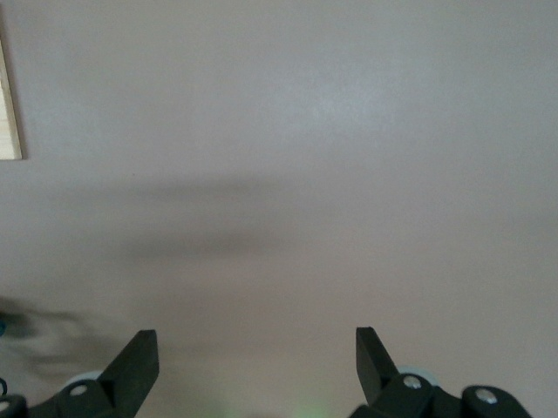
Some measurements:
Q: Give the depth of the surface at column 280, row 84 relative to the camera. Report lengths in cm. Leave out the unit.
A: 54.2
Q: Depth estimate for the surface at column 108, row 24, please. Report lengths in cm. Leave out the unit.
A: 52.3
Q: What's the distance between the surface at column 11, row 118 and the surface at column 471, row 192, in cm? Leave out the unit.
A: 77.7
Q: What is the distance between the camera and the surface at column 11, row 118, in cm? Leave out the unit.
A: 54.4
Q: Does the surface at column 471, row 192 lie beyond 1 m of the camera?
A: No.
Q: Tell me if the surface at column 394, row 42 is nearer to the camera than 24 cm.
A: No.
